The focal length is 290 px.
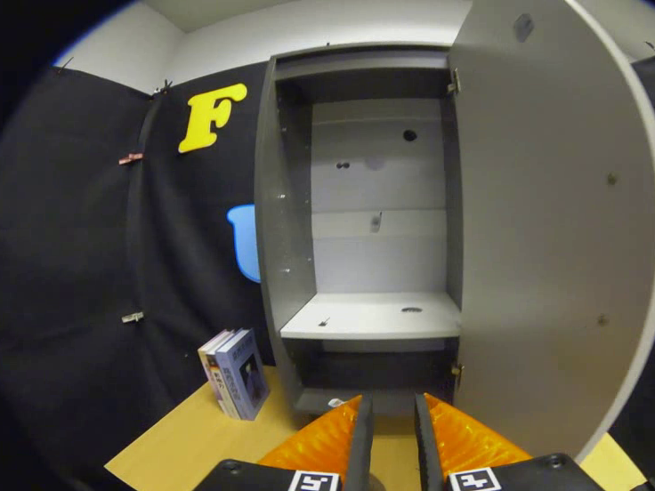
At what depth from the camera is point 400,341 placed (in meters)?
0.709

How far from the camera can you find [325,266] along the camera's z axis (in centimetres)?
74.1

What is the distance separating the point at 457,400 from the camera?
401mm

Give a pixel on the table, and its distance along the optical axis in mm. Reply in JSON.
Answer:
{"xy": [190, 451], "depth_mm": 437}

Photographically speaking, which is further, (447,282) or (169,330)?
(169,330)

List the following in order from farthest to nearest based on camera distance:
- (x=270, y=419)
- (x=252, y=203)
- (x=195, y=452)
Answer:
(x=252, y=203), (x=270, y=419), (x=195, y=452)

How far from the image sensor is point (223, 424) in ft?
1.824

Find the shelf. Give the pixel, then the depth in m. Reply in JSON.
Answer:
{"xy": [374, 314], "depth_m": 0.546}

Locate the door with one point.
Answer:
(556, 210)

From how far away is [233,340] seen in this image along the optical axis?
61.7 centimetres

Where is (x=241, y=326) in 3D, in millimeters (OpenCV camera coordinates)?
(-287, 287, 881)

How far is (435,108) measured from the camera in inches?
25.45

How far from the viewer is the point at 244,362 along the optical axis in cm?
61.7

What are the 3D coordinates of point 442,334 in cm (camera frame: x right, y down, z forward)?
(18.4, 16.6, 42.8)

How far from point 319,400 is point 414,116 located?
0.787 metres

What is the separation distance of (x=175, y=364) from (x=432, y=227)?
99.2cm

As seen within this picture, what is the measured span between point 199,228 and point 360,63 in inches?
28.40

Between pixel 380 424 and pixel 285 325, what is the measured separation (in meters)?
0.344

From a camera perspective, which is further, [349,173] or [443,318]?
[349,173]

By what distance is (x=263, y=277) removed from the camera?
1.525 feet

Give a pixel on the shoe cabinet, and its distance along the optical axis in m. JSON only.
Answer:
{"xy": [359, 237], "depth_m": 0.719}
